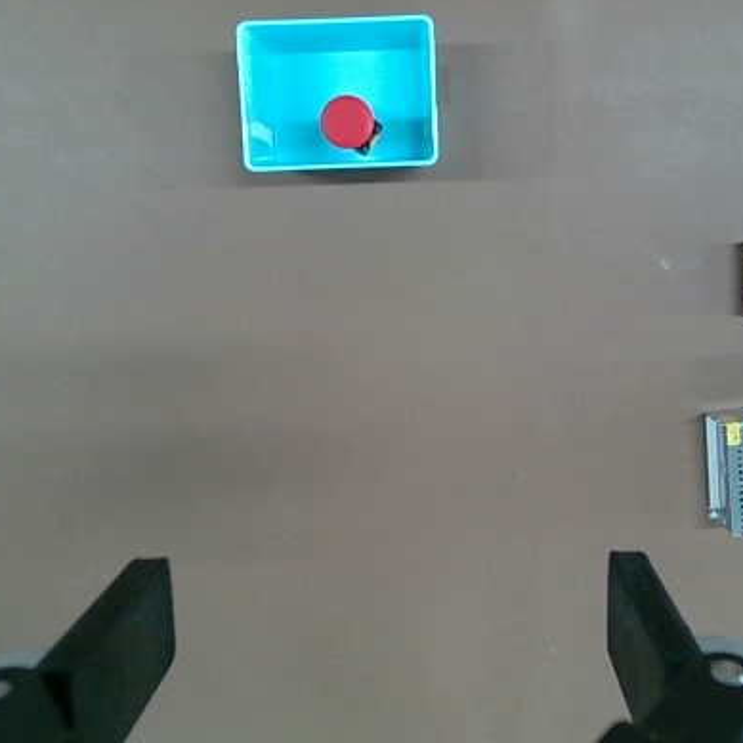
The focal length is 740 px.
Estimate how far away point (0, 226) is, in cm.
62.2
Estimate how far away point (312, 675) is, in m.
0.671
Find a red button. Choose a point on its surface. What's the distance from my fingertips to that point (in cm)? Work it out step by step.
Where the fingertips would meet: at (394, 572), depth ≈ 16.4 cm
Red button: at (348, 123), depth ≈ 53.9 cm
Ahead = object depth - fingertip depth = 53.9 - 16.4 = 37.5 cm
Right of the fingertips ≈ -5.7 cm
Down from the fingertips ≈ -18.6 cm
Total distance = √(ahead² + right² + down²) = √(37.5² + (-5.7)² + (-18.6)²) = 42.2 cm
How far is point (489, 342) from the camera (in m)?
0.636
